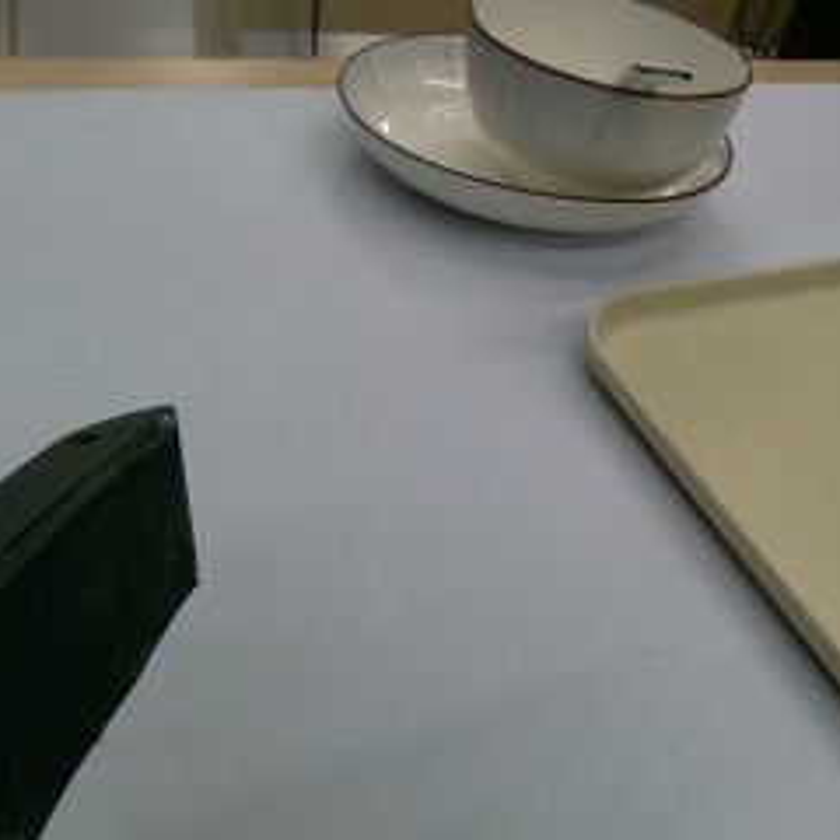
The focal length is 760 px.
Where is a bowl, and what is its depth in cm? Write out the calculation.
Position in the image: (603, 92)
Edges: (470, 96), (740, 96)
Size in pixels = 740 - 470 = 270 px
True size ≈ 10.1 cm
Distance = focal length * true size / size in pixels = 760 * 10.1 / 270 = 28.4 cm
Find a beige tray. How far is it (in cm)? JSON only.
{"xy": [799, 379], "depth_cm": 27.2}
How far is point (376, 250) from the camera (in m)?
0.295
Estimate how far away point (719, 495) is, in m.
0.209
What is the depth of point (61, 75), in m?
0.422
